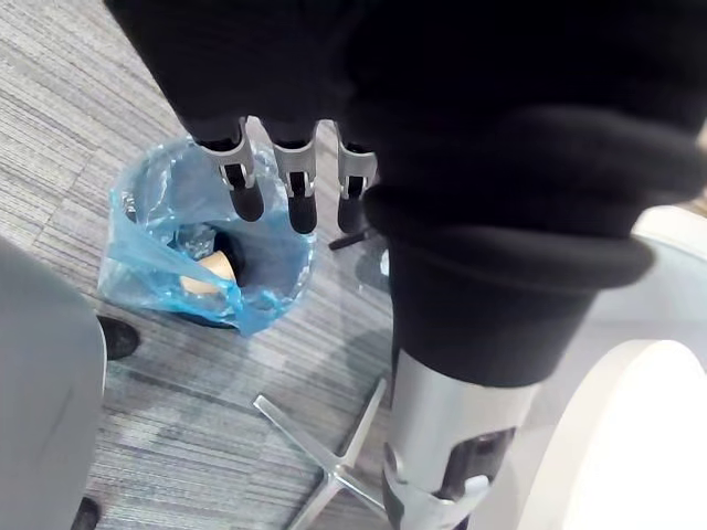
Relative to the camera, the point at (x=647, y=389) is deeper than the point at (x=519, y=319) by 19.5 cm.
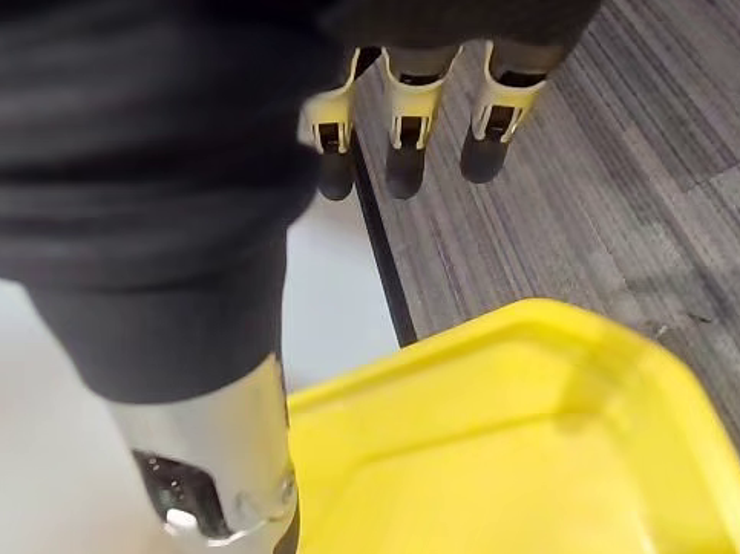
Relative to the camera, the point at (x=609, y=77) is deeper than the point at (x=452, y=348) by 49.7 cm.
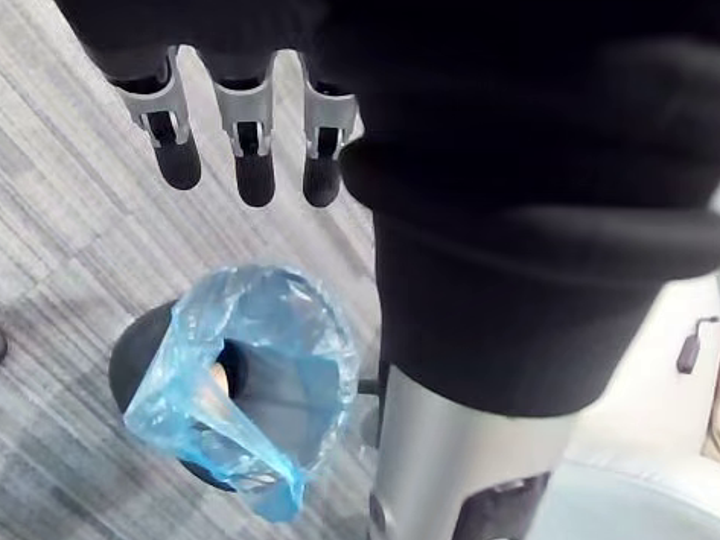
Relative to the camera, the point at (x=697, y=379) is deeper than the point at (x=107, y=399) by 21.0 cm.
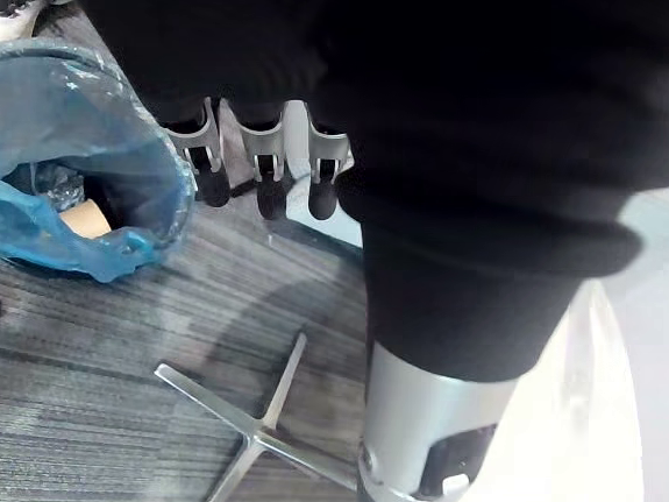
Relative to the camera, the point at (x=654, y=284) is deeper than the point at (x=293, y=64) by 64.8 cm.
